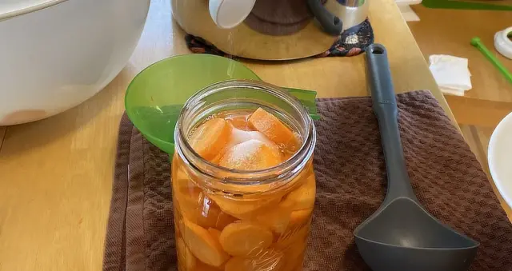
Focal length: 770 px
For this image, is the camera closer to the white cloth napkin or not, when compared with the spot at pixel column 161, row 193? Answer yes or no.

no

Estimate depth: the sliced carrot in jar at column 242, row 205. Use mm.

I'd say 469 millimetres.

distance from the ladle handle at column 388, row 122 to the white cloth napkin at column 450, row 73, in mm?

Approximately 319 millimetres.

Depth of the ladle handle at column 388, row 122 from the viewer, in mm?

I'd say 612 millimetres.

